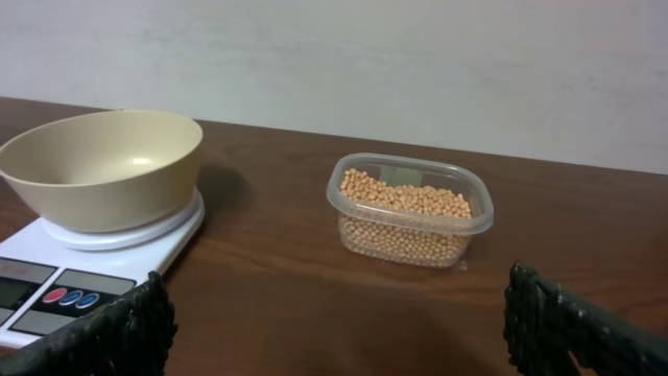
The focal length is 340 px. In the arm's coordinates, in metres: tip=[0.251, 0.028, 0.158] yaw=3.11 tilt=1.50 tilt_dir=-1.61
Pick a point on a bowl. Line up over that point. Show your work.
Bowl: at (100, 168)
Going straight down, the gripper lands: below the image
Offset right in the image ≈ -0.255 m
Offset up in the image ≈ 0.271 m
Image right, in the arm's axes = (cos(yaw), sin(yaw)) = (cos(3.11), sin(3.11)) = (-1.000, 0.032)
Image up, in the arm's axes = (-sin(yaw), cos(yaw)) = (-0.032, -1.000)
Move = offset right * image right + offset up * image up = -0.255 * (-1.000, 0.032) + 0.271 * (-0.032, -1.000) = (0.246, -0.279) m
New position = tip + move = (0.251, 0.028) + (0.246, -0.279) = (0.497, -0.251) m
Length of the move = sqrt(0.246^2 + (-0.279)^2) = 0.372 m
Lined up already (within 0.02 m)? 0.372 >= 0.02, so no
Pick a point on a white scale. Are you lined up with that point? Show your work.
White scale: at (68, 269)
Going straight down, the gripper lands: below the image
Offset right in the image ≈ -0.218 m
Offset up in the image ≈ 0.148 m
Image right, in the arm's axes = (cos(yaw), sin(yaw)) = (cos(3.11), sin(3.11)) = (-1.000, 0.032)
Image up, in the arm's axes = (-sin(yaw), cos(yaw)) = (-0.032, -1.000)
Move = offset right * image right + offset up * image up = -0.218 * (-1.000, 0.032) + 0.148 * (-0.032, -1.000) = (0.213, -0.155) m
New position = tip + move = (0.251, 0.028) + (0.213, -0.155) = (0.464, -0.127) m
Length of the move = sqrt(0.213^2 + (-0.155)^2) = 0.263 m
Lined up (within 0.02 m)? 0.263 >= 0.02, so no
